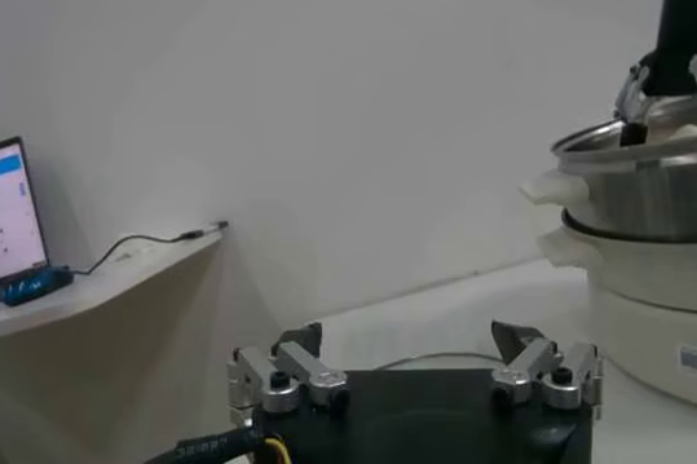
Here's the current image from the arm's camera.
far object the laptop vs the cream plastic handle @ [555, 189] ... the laptop
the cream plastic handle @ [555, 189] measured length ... 61 millimetres
